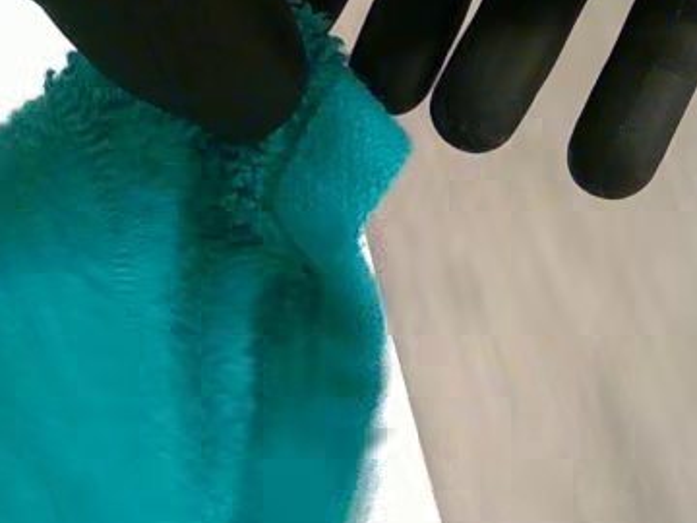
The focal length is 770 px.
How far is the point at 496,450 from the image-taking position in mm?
641

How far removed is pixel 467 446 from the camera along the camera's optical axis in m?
0.65

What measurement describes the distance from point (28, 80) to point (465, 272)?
399mm

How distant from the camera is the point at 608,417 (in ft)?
1.98

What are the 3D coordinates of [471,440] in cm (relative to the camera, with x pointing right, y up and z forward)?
(10.2, -14.7, 64.8)

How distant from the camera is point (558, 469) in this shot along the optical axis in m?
0.62

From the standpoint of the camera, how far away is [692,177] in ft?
1.85

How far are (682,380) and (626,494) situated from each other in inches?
3.96

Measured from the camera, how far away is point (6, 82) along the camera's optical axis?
31.5cm

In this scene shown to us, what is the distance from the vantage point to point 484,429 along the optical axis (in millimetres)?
643

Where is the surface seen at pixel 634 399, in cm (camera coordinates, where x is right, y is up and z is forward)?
(22.1, -10.6, 59.6)

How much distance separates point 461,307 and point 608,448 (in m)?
0.16

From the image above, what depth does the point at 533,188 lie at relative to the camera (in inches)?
23.98

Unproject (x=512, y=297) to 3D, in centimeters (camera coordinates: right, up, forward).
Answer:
(13.3, -2.8, 62.4)

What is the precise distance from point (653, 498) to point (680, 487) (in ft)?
0.07

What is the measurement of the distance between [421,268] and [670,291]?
19.9 cm

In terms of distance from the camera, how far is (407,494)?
0.58 m
